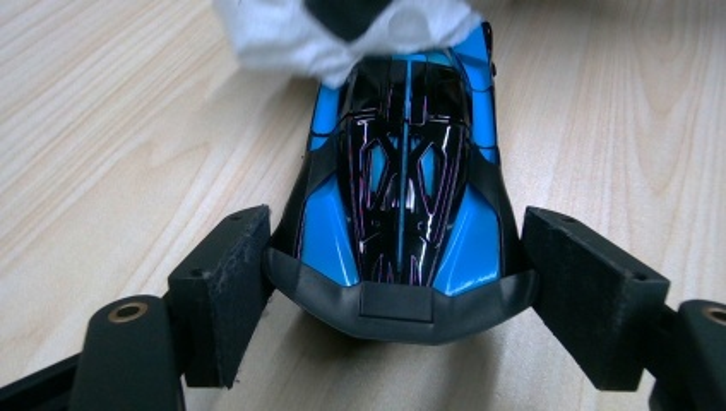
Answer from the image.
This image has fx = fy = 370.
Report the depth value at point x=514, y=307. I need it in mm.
80mm
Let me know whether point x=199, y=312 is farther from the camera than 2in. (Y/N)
Y
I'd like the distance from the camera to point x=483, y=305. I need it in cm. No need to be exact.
9cm
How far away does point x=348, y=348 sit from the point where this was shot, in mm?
114mm
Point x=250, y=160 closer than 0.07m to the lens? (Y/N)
N
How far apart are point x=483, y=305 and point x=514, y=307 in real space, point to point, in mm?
8mm
